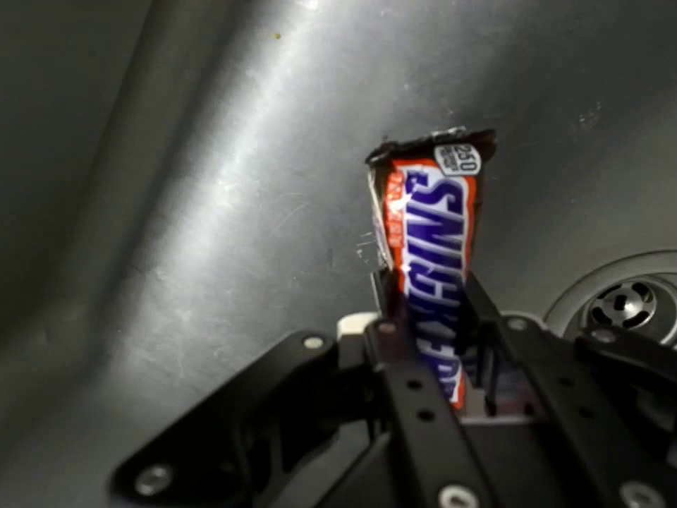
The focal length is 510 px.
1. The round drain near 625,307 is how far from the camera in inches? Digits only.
10.9
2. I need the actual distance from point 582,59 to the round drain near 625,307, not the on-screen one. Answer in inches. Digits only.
5.4
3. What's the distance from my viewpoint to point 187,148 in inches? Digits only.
9.6
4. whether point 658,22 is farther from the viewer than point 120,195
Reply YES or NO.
NO.
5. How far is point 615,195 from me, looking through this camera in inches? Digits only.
9.2
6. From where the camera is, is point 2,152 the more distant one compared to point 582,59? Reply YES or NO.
NO.
